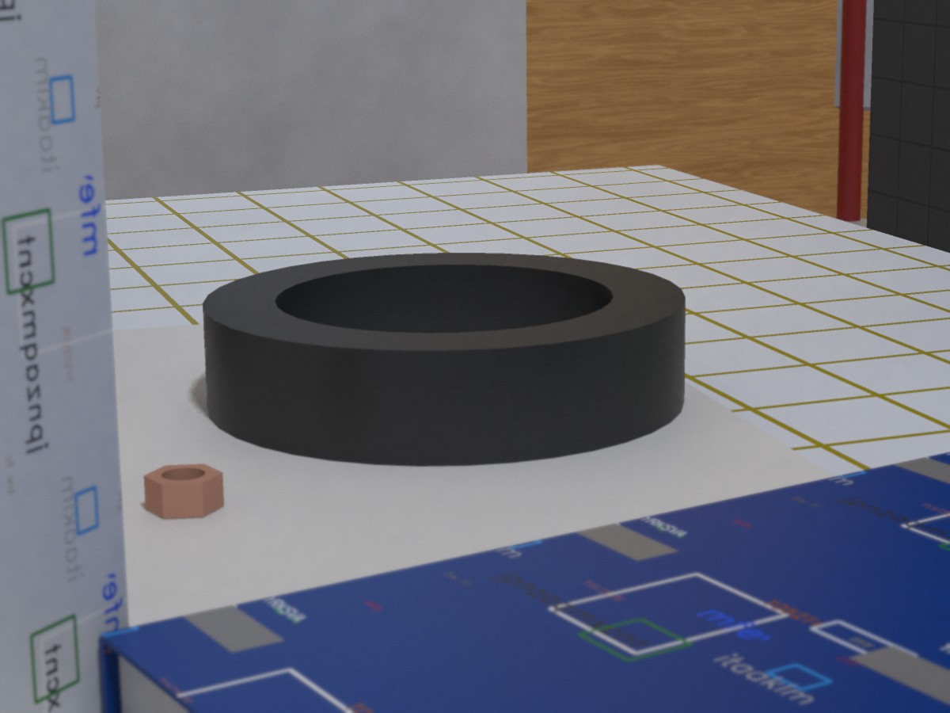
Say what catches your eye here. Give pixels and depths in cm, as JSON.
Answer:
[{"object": "nut", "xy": [184, 491], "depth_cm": 37.6}]

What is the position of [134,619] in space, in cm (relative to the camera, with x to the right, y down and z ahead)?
(-5.5, 4.2, 32.6)

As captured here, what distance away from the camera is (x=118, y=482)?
0.932 ft

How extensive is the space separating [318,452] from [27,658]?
14.8cm

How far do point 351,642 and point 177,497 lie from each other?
10.7cm

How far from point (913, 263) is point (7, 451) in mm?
413

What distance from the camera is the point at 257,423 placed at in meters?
0.42

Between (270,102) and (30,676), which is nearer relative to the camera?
(30,676)

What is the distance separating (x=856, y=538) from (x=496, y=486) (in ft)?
0.31

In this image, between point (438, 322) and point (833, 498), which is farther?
point (438, 322)

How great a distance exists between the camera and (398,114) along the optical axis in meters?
0.99

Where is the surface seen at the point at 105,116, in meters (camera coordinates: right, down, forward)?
(-0.173, -0.112, 0.946)

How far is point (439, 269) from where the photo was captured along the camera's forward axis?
493 mm

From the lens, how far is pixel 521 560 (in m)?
0.31

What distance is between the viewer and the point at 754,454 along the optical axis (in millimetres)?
414

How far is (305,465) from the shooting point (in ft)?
1.35

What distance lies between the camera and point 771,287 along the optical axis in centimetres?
59.1

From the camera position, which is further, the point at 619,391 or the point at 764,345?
the point at 764,345
